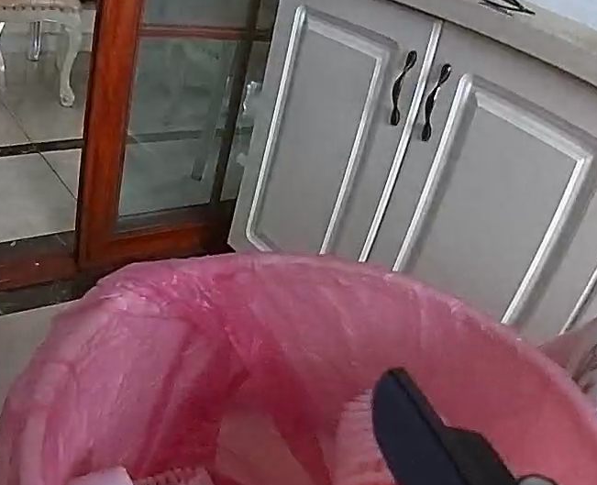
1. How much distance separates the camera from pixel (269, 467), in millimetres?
About 318 mm
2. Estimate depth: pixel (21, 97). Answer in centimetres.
About 213.7 cm
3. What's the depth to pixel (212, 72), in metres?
About 1.289 m
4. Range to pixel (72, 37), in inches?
About 86.0 in
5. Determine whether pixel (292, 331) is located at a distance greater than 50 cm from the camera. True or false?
False
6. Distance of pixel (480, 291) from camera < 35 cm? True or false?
False
